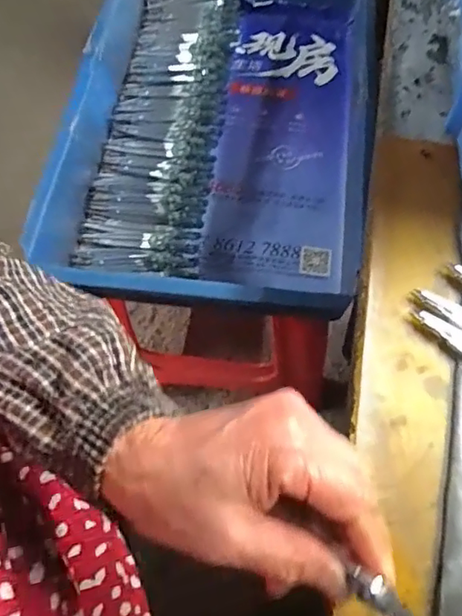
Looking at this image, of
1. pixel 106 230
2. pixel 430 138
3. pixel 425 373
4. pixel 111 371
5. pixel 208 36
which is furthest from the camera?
pixel 208 36

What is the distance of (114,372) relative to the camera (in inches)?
10.48

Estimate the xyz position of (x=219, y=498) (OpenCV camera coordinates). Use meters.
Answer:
(-0.003, 0.073, 0.219)

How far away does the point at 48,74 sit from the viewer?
142.4cm

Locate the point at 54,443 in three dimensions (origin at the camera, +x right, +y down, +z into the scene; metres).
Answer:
(-0.076, 0.058, 0.251)

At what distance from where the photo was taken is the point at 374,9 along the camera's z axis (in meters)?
0.571

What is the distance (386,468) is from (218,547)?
104 mm

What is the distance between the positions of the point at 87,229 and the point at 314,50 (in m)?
0.341

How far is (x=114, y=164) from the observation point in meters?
0.544

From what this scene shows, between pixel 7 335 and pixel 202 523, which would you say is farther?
pixel 7 335

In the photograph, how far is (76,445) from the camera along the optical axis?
0.245 meters

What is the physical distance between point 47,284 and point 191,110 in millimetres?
285

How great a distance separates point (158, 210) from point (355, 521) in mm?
358

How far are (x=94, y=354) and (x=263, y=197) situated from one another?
320mm

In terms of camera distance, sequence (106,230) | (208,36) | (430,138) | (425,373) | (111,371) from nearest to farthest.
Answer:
(111,371)
(425,373)
(430,138)
(106,230)
(208,36)

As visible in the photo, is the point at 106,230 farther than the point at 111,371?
Yes

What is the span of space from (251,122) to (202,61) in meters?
0.082

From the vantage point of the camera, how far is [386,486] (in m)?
0.280

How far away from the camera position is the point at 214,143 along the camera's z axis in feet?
1.810

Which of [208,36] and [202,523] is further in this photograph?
[208,36]

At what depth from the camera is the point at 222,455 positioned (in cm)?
21.9

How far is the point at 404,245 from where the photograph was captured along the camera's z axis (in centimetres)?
33.4

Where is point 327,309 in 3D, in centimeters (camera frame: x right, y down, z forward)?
(7.9, 0.1, 43.2)
